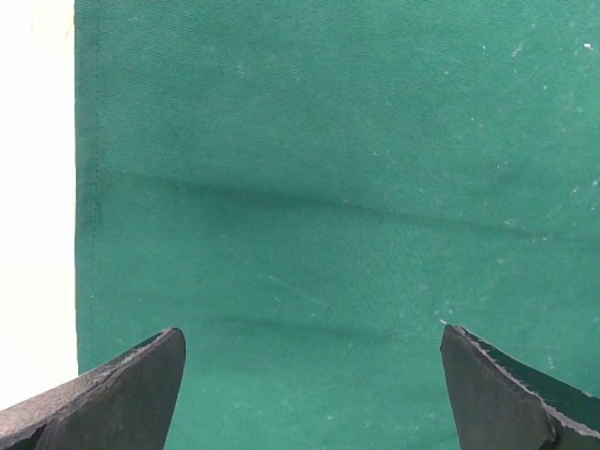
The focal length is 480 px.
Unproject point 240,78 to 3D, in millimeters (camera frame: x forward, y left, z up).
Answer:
(181, 22, 54)

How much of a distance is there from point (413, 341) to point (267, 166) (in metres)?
0.109

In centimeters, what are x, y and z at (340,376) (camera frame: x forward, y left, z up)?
(22.9, -2.0, -7.4)

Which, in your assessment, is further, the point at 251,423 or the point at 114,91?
the point at 251,423

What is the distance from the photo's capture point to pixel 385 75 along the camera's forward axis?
0.183 m

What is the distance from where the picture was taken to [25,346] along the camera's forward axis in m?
0.218

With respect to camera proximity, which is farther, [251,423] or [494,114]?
[251,423]

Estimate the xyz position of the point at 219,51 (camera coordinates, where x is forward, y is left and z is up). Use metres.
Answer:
(0.178, 0.029, 0.062)

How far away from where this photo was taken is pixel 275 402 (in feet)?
0.766

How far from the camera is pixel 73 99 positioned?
180mm

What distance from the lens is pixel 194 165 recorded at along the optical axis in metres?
0.191

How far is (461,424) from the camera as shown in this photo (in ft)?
0.403

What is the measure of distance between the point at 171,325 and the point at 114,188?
0.064 meters

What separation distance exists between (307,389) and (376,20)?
167mm

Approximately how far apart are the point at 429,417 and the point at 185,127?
0.612 feet

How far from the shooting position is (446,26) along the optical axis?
17.8cm

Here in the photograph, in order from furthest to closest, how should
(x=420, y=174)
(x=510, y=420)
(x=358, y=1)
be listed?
(x=420, y=174) → (x=358, y=1) → (x=510, y=420)

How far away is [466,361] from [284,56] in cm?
12.4

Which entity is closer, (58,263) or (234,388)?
(58,263)

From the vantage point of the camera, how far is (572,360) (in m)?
0.231

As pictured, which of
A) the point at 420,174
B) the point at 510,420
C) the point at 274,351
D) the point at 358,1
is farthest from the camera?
the point at 274,351

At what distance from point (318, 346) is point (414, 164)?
0.095 metres

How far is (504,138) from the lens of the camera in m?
0.194
